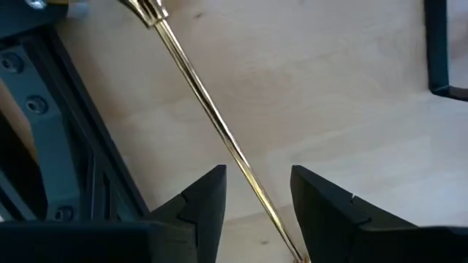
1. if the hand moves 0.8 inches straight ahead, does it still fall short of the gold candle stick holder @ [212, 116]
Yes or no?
Yes.
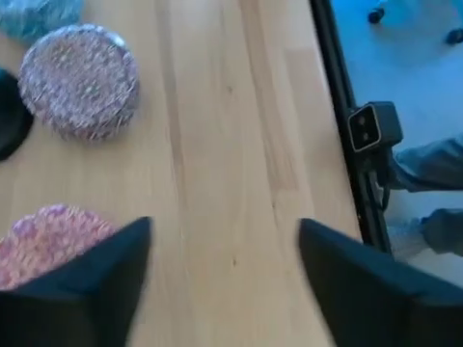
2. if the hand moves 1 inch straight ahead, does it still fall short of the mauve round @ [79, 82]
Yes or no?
Yes.
